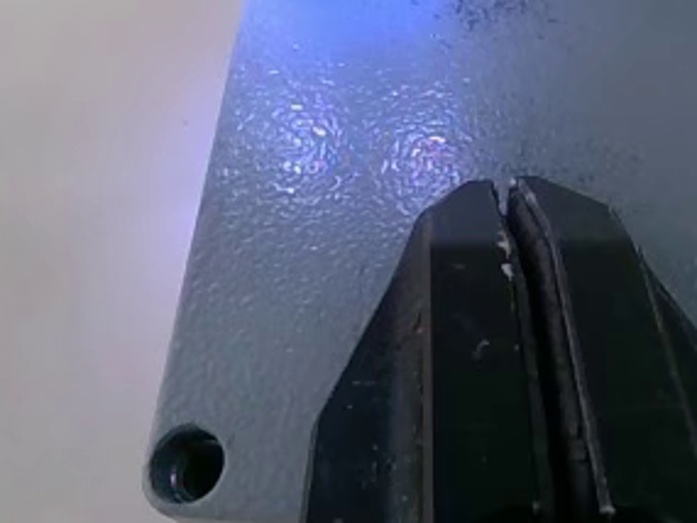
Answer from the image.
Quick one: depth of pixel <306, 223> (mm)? roughly 106mm
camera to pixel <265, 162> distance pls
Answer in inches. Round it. roughly 4in
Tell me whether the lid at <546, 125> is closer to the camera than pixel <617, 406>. no
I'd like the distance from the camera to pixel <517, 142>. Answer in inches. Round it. roughly 4in
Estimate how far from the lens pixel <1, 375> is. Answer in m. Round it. roughly 0.17m
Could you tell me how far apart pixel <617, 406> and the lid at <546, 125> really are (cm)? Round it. roughly 5cm
